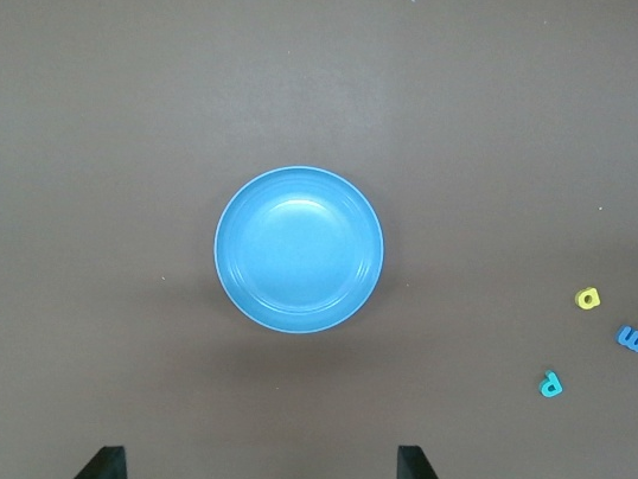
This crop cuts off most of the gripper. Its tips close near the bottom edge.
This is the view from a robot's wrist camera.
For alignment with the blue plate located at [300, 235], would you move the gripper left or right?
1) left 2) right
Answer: 2)
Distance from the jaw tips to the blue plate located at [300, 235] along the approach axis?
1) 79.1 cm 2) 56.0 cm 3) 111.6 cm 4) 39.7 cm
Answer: 4)
